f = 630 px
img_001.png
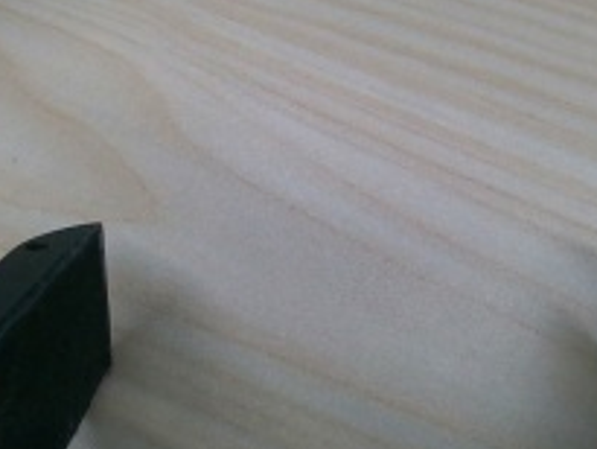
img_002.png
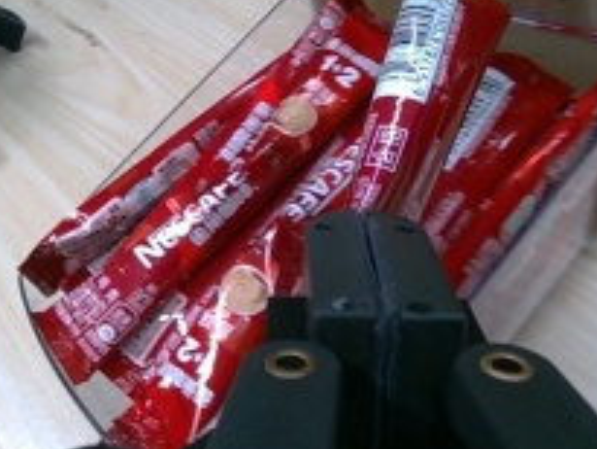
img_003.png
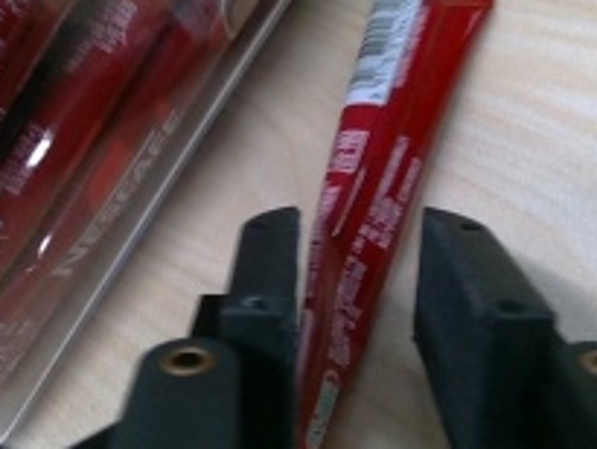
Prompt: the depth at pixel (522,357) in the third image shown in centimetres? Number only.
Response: 7.3

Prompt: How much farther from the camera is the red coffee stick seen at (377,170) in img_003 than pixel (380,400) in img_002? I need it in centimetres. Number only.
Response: 4.8

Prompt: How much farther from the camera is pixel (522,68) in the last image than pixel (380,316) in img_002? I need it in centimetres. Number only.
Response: 5.6

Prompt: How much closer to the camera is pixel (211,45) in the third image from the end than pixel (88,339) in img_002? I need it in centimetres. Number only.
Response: 4.9

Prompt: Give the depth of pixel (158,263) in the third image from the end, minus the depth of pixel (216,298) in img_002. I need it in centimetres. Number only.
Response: -7.7

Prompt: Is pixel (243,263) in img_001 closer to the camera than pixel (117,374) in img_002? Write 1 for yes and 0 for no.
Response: 1

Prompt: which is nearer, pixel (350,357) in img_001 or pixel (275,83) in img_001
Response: pixel (350,357) in img_001

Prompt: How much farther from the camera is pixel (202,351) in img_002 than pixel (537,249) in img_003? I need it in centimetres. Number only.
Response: 5.8

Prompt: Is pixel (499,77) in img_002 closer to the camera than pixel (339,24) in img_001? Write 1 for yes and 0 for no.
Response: 0

